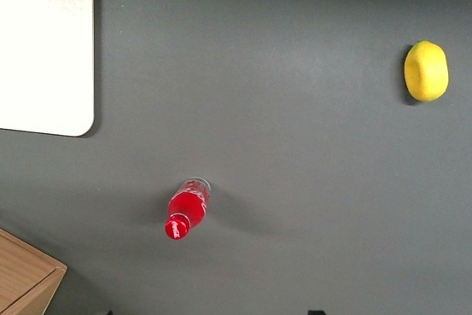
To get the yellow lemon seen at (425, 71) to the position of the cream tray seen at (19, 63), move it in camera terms 62 cm left, 3 cm up and 5 cm forward.
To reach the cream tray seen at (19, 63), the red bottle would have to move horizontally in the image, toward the left.
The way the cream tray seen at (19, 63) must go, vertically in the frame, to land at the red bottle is down.
